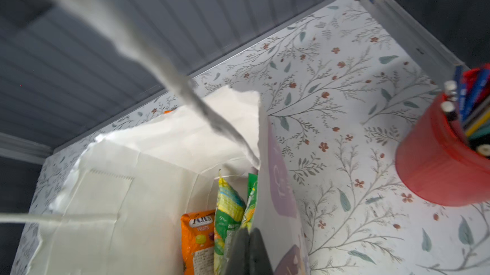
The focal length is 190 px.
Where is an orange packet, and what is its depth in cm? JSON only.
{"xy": [196, 222], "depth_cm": 24.5}
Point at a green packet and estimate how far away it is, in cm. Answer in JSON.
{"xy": [230, 203], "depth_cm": 23.8}
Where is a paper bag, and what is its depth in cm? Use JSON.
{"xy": [107, 256], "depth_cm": 18.2}
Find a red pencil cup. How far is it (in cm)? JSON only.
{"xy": [443, 170], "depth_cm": 19.6}
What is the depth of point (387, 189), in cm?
29.2
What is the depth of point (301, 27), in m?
0.482
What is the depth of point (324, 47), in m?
0.433
